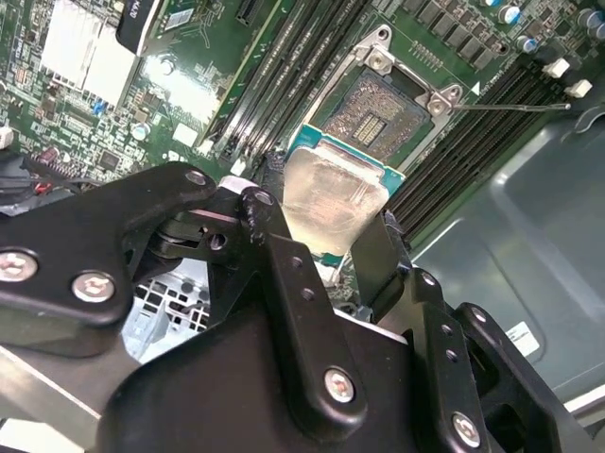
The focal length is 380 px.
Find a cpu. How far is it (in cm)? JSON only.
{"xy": [336, 194], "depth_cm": 14.5}
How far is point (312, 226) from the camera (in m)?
0.154
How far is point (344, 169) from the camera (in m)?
0.139
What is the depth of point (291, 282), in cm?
7.9
